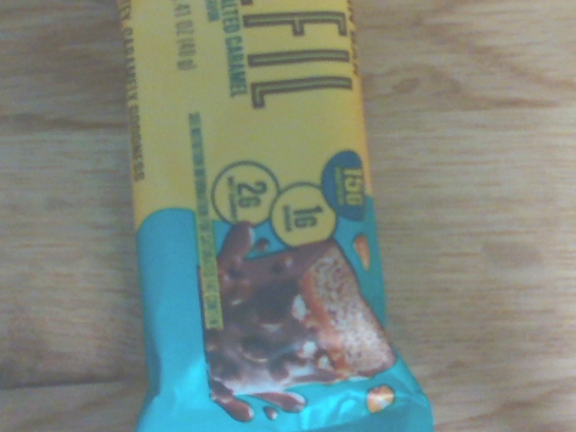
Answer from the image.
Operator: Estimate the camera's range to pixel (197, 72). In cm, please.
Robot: 16 centimetres.
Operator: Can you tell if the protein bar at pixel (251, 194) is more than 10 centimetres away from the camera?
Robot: Yes.
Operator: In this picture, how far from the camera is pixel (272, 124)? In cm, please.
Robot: 16 centimetres.
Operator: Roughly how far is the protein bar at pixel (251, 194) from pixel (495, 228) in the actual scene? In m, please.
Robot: 0.05 metres.
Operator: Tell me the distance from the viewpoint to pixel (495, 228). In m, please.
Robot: 0.18 metres.
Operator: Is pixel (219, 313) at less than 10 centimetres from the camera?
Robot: No.
